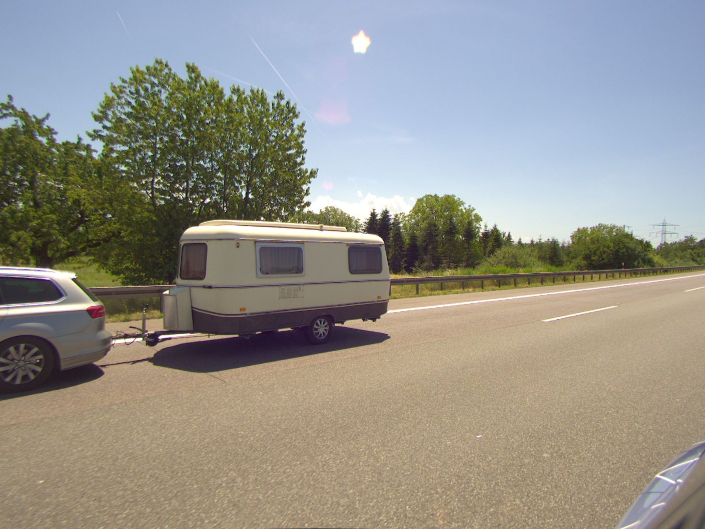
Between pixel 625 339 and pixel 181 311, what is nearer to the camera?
pixel 181 311

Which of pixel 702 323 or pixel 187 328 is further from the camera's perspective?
pixel 702 323

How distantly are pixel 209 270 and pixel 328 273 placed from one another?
2170 mm

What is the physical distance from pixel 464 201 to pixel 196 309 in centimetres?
6695

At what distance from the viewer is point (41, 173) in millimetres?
17820

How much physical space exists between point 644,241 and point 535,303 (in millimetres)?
60191

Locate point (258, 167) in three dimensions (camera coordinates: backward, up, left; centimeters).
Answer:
(-1691, 366, 371)

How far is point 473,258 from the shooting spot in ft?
180

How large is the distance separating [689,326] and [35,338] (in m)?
12.6

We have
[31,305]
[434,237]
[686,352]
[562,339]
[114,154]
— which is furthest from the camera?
[434,237]

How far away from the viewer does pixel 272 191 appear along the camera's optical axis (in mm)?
21062

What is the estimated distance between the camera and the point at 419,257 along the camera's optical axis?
62185 mm

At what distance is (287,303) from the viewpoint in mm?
7353

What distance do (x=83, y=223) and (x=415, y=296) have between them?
14.8 m

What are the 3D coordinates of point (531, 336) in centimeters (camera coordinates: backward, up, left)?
(-891, -136, -350)

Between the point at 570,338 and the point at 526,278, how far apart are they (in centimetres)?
2491

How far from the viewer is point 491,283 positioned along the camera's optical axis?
28413 mm

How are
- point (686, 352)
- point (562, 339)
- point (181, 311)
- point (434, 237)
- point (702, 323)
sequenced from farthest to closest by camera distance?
1. point (434, 237)
2. point (702, 323)
3. point (562, 339)
4. point (686, 352)
5. point (181, 311)

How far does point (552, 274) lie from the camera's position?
30436mm

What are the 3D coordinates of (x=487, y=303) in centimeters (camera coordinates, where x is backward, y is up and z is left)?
(-1563, -132, -464)

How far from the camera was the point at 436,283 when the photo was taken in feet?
81.1

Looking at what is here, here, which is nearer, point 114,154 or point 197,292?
point 197,292

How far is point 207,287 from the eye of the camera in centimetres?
720
